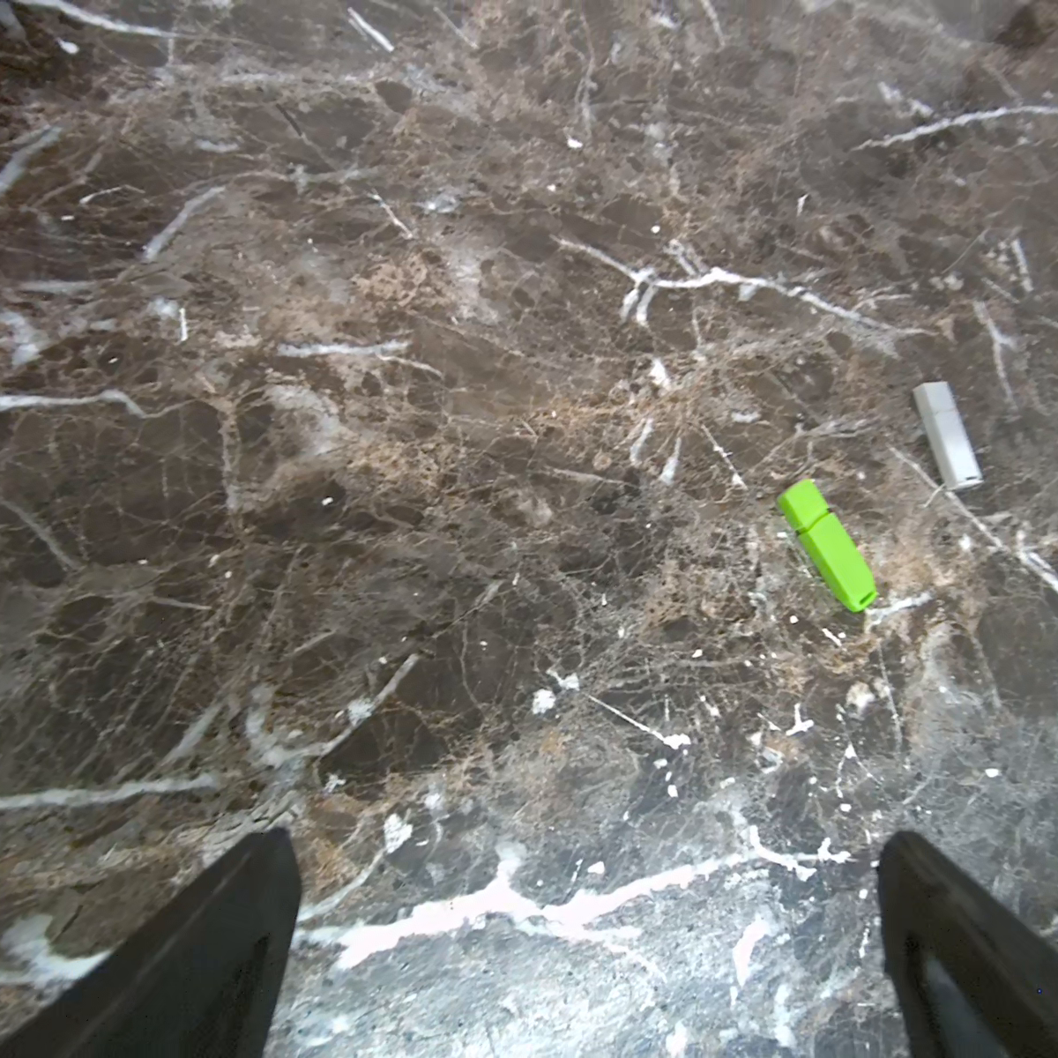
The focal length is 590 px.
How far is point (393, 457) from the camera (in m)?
0.227
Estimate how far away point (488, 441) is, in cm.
24.1
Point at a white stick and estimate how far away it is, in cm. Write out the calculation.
Location: (946, 448)
Opposite edges: (928, 382), (965, 487)
Apparent size = √((965 − 928)² + (487 − 382)²) = 111 px
True size ≈ 5.7 cm
Depth = focal length × true size / apparent size = 590 × 5.7 / 111 = 30.3 cm
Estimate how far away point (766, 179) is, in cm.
33.4
